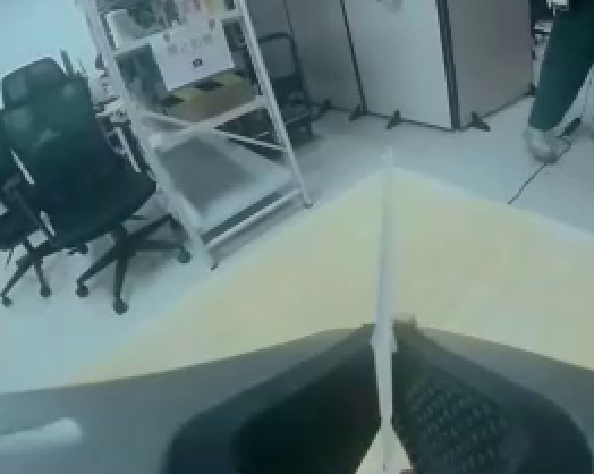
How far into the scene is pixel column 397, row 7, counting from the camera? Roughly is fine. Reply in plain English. I'd say 172 centimeters.
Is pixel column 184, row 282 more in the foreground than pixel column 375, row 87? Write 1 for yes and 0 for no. 1
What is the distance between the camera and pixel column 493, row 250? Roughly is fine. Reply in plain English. That's 29 centimeters.
